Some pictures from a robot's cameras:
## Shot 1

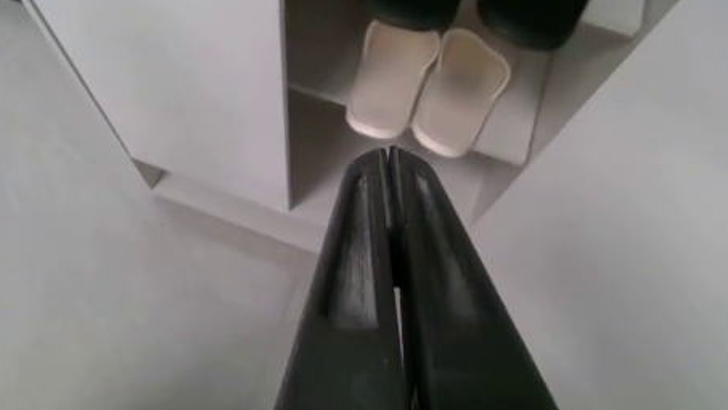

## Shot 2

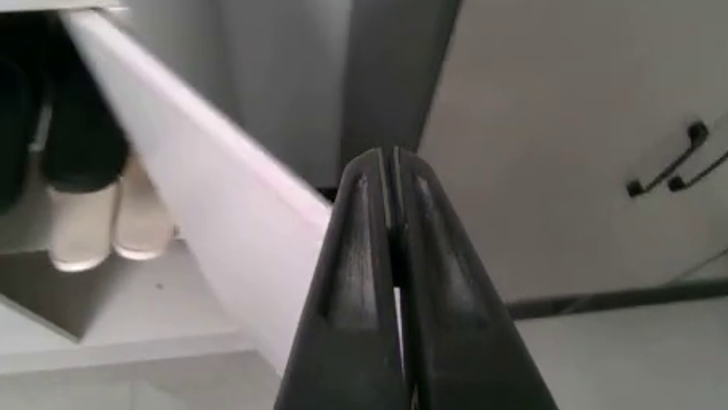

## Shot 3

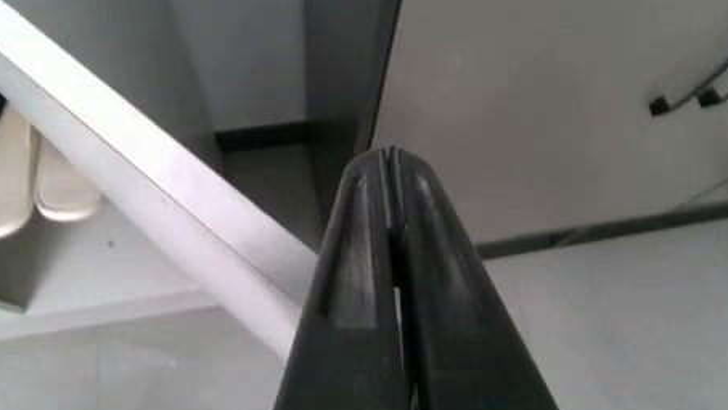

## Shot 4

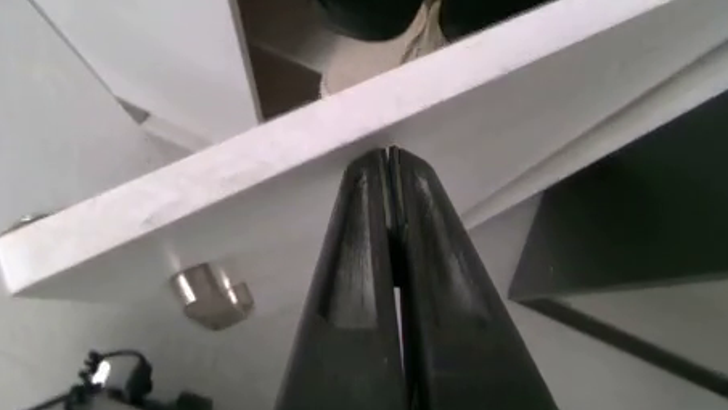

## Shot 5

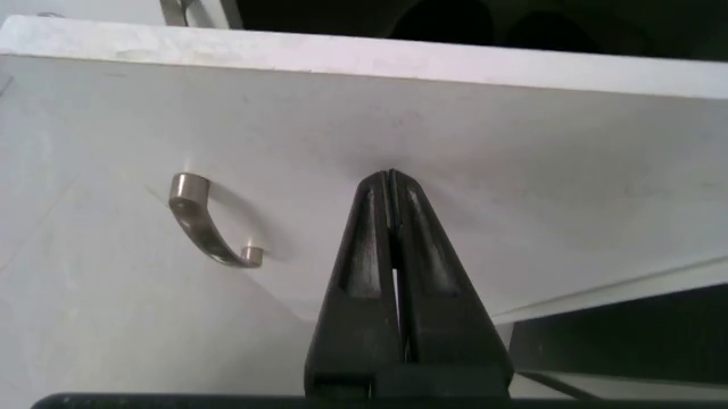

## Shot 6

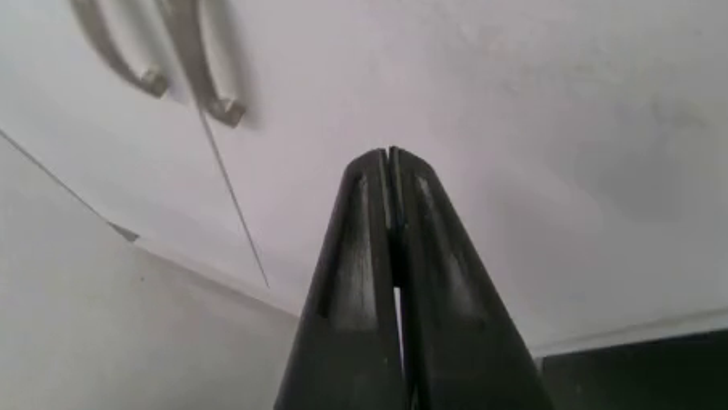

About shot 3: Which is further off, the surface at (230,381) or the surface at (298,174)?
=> The surface at (298,174)
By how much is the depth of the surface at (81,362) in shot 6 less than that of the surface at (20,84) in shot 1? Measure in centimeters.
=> 18.9 cm
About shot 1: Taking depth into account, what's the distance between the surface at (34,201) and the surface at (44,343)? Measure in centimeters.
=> About 26.9 cm
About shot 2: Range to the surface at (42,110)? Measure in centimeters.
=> About 50.4 cm
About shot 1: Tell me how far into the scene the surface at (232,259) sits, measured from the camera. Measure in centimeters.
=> About 92.3 cm
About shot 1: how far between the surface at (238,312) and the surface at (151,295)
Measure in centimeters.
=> About 15.6 cm
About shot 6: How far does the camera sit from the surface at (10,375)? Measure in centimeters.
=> About 83.7 cm
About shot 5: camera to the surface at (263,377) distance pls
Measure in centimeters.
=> About 81.0 cm
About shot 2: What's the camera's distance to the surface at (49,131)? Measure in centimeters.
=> About 47.5 cm
